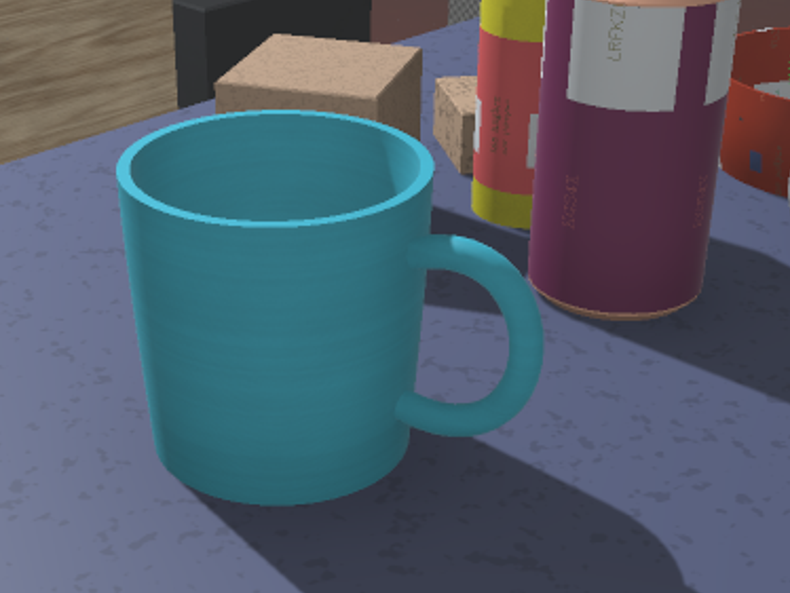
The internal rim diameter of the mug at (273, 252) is 0.084 metres.
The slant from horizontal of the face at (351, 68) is 0°.
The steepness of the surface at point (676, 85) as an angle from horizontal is 90°.
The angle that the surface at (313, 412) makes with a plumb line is 4°.
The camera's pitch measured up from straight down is 64°.
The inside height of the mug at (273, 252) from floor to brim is 0.090 metres.
